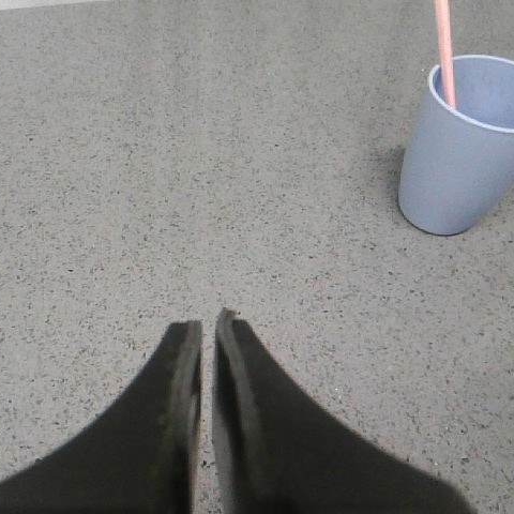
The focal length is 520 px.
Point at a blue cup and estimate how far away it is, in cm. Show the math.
Position in the image: (467, 154)
Endpoints: (450, 234), (503, 59)
Span in the image = √((503 - 450)² + (234 - 59)²) = 183 px
Real span ≈ 11.8 cm
Distance from the camera = focal length × real span / span in the image = 520 × 11.8 / 183 = 33.5 cm
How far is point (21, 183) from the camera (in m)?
0.406
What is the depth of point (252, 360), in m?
0.097
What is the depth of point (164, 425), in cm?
7.4
